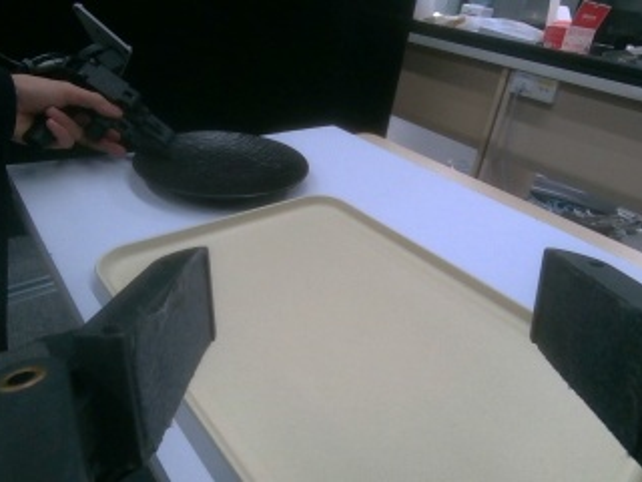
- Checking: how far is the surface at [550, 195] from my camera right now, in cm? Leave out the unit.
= 131.5
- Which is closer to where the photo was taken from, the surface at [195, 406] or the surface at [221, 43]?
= surface at [195, 406]
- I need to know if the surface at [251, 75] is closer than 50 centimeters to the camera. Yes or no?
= no
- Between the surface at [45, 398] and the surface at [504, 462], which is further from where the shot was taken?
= surface at [504, 462]
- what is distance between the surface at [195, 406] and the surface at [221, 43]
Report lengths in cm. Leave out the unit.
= 79.7
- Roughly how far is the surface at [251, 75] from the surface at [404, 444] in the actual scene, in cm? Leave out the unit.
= 84.5
